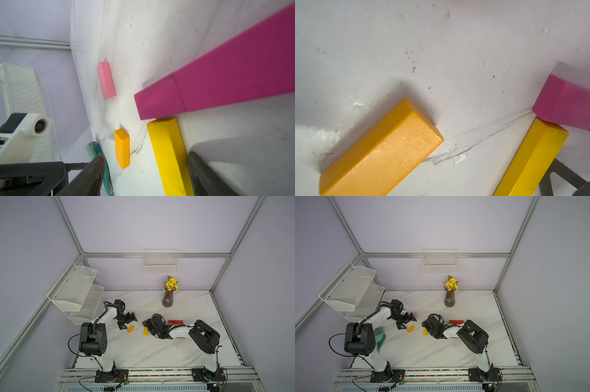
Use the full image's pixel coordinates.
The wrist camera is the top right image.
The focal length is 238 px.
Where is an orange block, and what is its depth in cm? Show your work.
Location: (381, 156)
Endpoints: (358, 140), (399, 183)
Size in the image = sqrt((399 - 358)^2 + (183 - 140)^2) = 59 px
Actual size ≈ 3.1 cm
Distance = focal length * actual size / size in the image = 238 * 3.1 / 59 = 12.5 cm
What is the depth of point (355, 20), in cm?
9.9
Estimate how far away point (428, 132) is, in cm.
12.6
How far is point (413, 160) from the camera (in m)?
0.131
